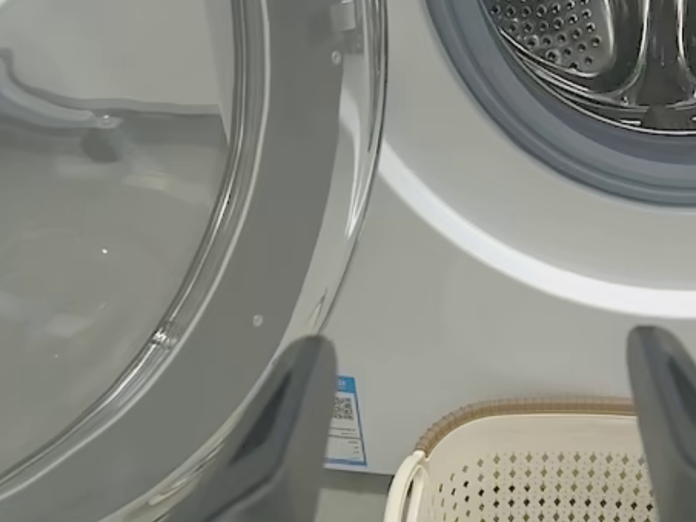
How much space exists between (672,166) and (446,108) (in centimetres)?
14.8

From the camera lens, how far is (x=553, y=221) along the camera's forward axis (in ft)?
1.626

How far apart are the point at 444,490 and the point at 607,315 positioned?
173 mm

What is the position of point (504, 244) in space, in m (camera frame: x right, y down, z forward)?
(0.108, -0.012, 0.512)

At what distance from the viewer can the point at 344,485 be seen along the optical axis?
68.2 centimetres

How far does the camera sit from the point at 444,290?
52.5 cm

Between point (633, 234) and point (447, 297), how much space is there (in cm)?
13.5

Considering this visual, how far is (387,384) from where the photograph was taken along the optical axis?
1.927 ft

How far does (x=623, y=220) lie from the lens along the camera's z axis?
481mm

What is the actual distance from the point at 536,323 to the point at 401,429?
0.157m

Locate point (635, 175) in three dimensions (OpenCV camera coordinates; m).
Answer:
(0.182, -0.055, 0.460)

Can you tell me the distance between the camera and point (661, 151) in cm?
45.9

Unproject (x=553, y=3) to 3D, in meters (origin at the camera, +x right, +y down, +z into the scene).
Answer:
(0.207, -0.260, 0.737)

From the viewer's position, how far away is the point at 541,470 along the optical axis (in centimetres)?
56.0

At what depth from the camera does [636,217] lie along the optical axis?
477 millimetres

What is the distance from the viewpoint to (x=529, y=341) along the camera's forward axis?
52.9cm

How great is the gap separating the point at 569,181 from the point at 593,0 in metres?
0.346
